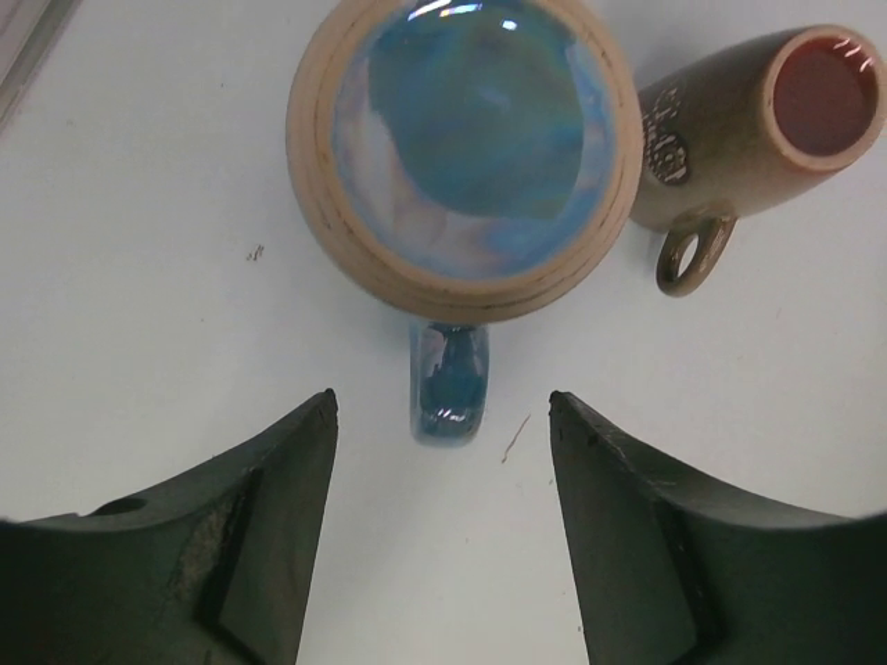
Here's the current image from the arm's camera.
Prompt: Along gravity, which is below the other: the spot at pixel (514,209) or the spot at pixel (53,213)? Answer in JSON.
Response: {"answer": "spot at pixel (53,213)"}

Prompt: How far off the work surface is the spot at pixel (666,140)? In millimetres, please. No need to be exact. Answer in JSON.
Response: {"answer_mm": 40}

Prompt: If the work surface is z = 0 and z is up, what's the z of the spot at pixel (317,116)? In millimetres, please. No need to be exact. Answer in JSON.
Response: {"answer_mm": 107}

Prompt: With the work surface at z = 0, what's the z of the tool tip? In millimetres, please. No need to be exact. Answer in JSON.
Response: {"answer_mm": 86}

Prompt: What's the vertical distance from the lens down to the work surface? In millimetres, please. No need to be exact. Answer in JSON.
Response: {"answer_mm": 232}

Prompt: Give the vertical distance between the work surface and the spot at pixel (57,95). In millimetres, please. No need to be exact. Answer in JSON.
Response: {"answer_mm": 0}

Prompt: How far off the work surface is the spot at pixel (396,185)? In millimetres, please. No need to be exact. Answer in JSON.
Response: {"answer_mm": 110}

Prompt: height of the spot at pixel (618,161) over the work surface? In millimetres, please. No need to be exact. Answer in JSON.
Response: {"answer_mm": 106}

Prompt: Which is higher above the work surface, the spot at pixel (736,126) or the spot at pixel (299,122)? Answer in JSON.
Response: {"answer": "spot at pixel (299,122)"}

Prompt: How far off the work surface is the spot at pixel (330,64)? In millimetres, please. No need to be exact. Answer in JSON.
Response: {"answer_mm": 108}

